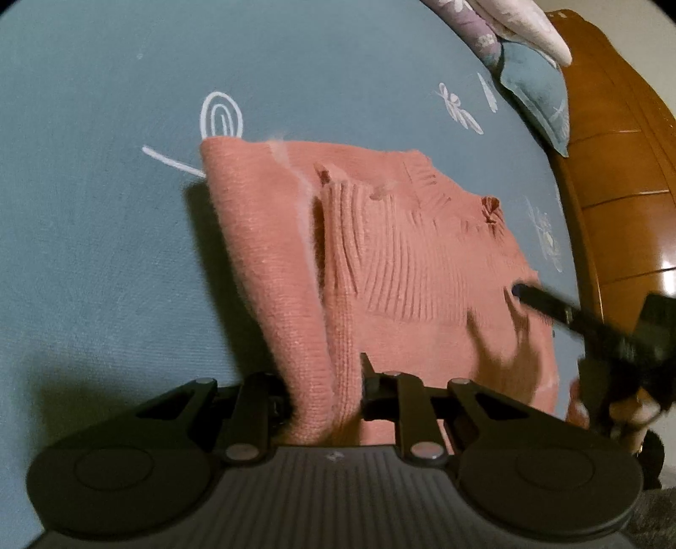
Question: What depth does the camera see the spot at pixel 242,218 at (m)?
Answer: approx. 0.098 m

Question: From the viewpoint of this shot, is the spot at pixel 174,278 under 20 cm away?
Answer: yes

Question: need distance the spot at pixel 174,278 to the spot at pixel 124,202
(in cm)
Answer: approx. 3.8 cm

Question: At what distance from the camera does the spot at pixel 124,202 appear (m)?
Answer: approx. 0.101 m

